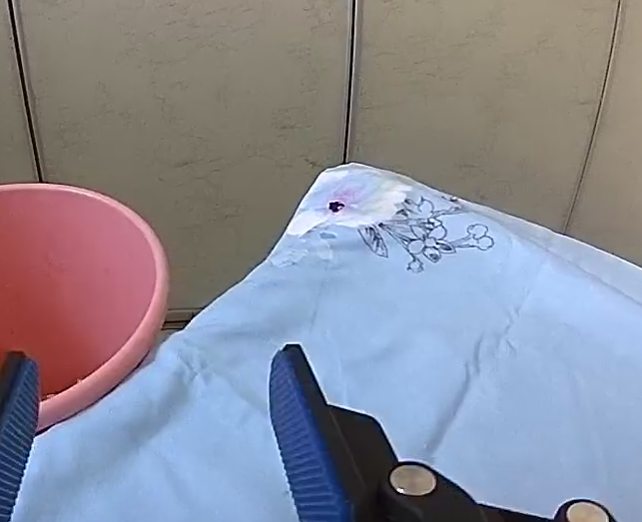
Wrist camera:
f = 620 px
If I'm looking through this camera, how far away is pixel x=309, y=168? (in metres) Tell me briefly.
Along the camera's viewing axis, pixel x=309, y=168 is 0.793 meters out.
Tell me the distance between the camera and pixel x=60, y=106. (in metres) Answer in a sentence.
From where the picture was taken, pixel x=60, y=106 is about 0.666 meters away.
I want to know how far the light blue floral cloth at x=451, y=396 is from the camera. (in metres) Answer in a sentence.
The light blue floral cloth at x=451, y=396 has a depth from the camera of 0.302 meters.
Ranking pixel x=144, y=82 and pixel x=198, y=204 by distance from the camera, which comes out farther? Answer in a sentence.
In terms of distance to the camera, between pixel x=144, y=82 and pixel x=198, y=204 the larger belongs to pixel x=198, y=204.
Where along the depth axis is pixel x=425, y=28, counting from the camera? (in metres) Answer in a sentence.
Seen from the camera, pixel x=425, y=28 lies at a depth of 0.705 meters.
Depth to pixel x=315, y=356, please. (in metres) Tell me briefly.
The distance from the camera to pixel x=315, y=356 is 0.314 meters.
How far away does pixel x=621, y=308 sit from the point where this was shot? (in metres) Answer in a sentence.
The estimated depth of pixel x=621, y=308 from the camera is 0.347 meters.
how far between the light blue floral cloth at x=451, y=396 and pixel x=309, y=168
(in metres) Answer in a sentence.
The straight-line distance between the light blue floral cloth at x=451, y=396 and pixel x=309, y=168 is 0.532 meters.
